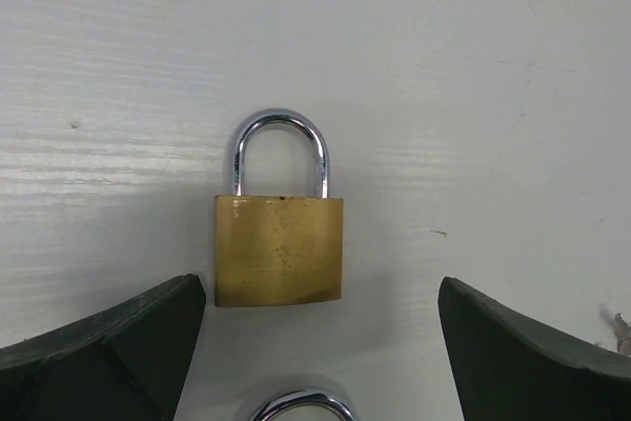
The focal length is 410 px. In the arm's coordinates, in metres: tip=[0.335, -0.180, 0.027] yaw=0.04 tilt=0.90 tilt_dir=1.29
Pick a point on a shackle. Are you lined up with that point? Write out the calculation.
Shackle: at (271, 116)
Going straight down, the gripper lands at: (313, 281)
Gap right in the picture ≈ -0.014 m
Gap up in the picture ≈ 0.063 m
Picture right, in the arm's axes = (cos(yaw), sin(yaw)) = (cos(0.04), sin(0.04)) = (0.999, 0.040)
Picture up, in the arm's axes = (-sin(yaw), cos(yaw)) = (-0.040, 0.999)
Move = gap right · picture right + gap up · picture up = -0.014 · (0.999, 0.040) + 0.063 · (-0.040, 0.999) = (-0.017, 0.062) m
Target = tip + move = (0.335, -0.180) + (-0.017, 0.062) = (0.318, -0.118) m
Length of the move = √((-0.017)² + 0.062²) = 0.064 m
Lined up (within 0.02 m)? 0.064 ≥ 0.02, so no
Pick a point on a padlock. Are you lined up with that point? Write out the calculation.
Padlock: at (279, 244)
Going straight down, the gripper lands at: (313, 281)
Gap right in the picture ≈ -0.013 m
Gap up in the picture ≈ 0.015 m
Picture right, in the arm's axes = (cos(yaw), sin(yaw)) = (cos(0.04), sin(0.04)) = (0.999, 0.040)
Picture up, in the arm's axes = (-sin(yaw), cos(yaw)) = (-0.040, 0.999)
Move = gap right · picture right + gap up · picture up = -0.013 · (0.999, 0.040) + 0.015 · (-0.040, 0.999) = (-0.014, 0.014) m
Target = tip + move = (0.335, -0.180) + (-0.014, 0.014) = (0.321, -0.166) m
Length of the move = √((-0.014)² + 0.014²) = 0.01980 m
Lined up (within 0.02 m)? 0.01980 < 0.02, so yes
